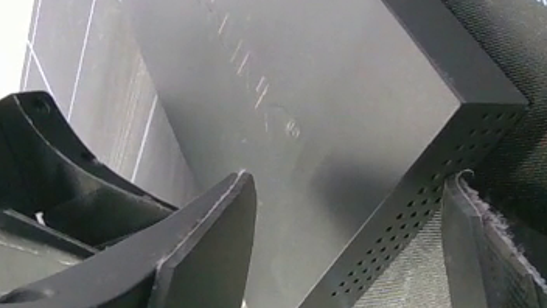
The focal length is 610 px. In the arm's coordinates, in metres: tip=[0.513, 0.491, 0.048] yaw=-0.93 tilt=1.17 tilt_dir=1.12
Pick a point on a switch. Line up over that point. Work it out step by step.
Switch: at (294, 69)
Spot straight below the gripper: (345, 187)
Error right in the image ≈ -0.014 m
Error up in the image ≈ 0.031 m
Image right, in the arm's axes = (cos(yaw), sin(yaw)) = (cos(-0.93), sin(-0.93)) = (0.598, -0.802)
Image up, in the arm's axes = (-sin(yaw), cos(yaw)) = (0.802, 0.598)
Move = error right × image right + error up × image up = -0.014 × (0.598, -0.802) + 0.031 × (0.802, 0.598) = (0.016, 0.030) m
Target = tip + move = (0.513, 0.491) + (0.016, 0.030) = (0.529, 0.521) m
Length of the move = √(0.016² + 0.030²) = 0.034 m
Lined up to begin with (within 0.02 m)? 0.034 ≥ 0.02, so no
